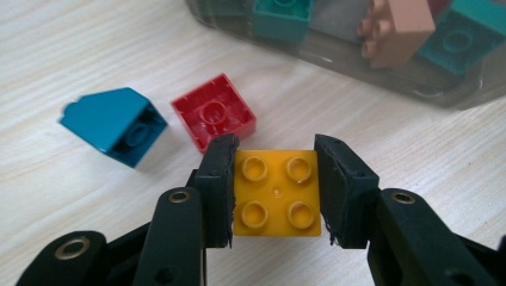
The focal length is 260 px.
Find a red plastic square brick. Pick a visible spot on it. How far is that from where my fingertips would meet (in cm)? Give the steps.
Where the fingertips would meet: at (274, 160), depth: about 11.4 cm
Red plastic square brick: at (213, 116), depth: about 13.7 cm
Forward = object depth - fingertip depth = 13.7 - 11.4 = 2.3 cm
Right of the fingertips: about -3.1 cm
Down from the fingertips: about -2.2 cm
Distance = sqrt(forward^2 + right^2 + down^2) = sqrt(2.3^2 + (-3.1)^2 + (-2.2)^2) = 4.4 cm
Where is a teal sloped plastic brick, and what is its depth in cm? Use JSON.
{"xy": [112, 125], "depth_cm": 11.7}
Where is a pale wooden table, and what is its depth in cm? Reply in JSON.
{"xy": [73, 54], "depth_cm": 16.6}
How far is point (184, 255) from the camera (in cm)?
5.0
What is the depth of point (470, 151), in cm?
14.7
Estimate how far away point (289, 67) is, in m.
0.163
